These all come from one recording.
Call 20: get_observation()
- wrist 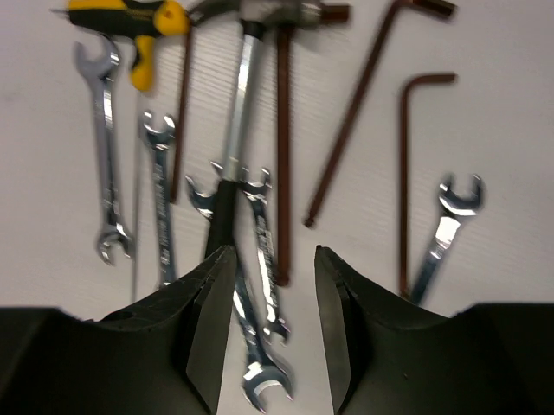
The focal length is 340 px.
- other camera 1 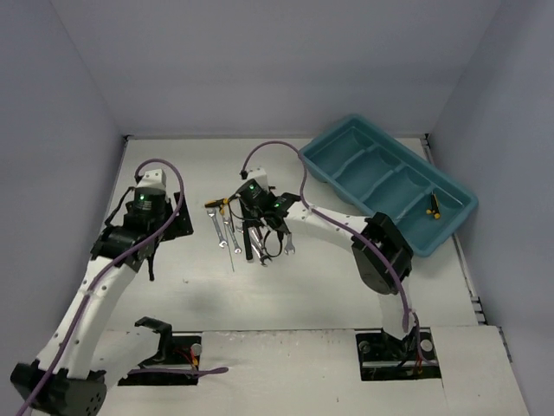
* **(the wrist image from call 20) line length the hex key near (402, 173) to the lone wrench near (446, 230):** 5 centimeters.
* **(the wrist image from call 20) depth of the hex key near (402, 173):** 22 centimeters.
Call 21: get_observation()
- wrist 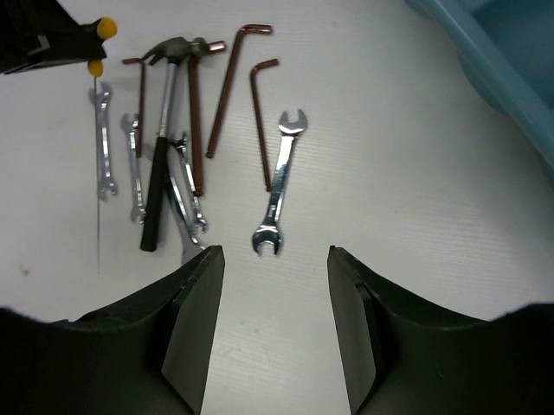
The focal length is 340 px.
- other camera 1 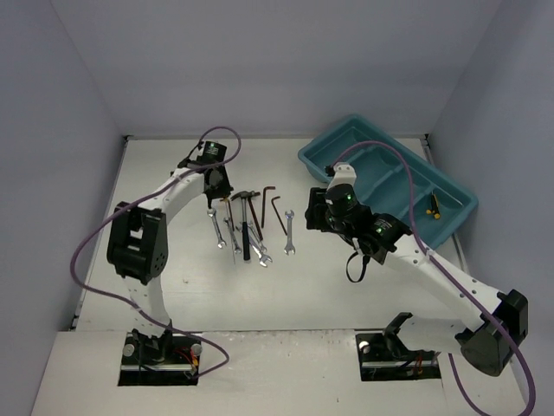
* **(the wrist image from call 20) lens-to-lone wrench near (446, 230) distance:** 22 centimeters.
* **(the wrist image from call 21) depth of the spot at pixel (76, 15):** 45 centimeters.
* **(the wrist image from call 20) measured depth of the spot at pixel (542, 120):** 21 centimeters.
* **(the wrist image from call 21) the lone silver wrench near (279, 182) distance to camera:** 36 centimeters.
